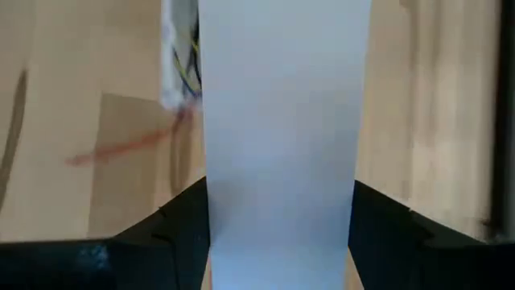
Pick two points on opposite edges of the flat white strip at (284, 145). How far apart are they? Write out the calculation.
Actual size ≈ 5.0 cm
Edge pixels: (205, 145), (356, 145)
Size in pixels = 356 − 205 = 151 px
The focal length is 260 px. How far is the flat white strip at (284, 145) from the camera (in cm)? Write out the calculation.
Depth = focal length × actual size / size in pixels = 260 × 5.0 / 151 = 8.6 cm
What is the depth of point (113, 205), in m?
0.193
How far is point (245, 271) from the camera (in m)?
0.096
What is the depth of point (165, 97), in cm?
20.7
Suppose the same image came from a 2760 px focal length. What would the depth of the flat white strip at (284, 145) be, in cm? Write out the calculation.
Depth = focal length × actual size / size in pixels = 2760 × 5.0 / 151 = 91.4 cm
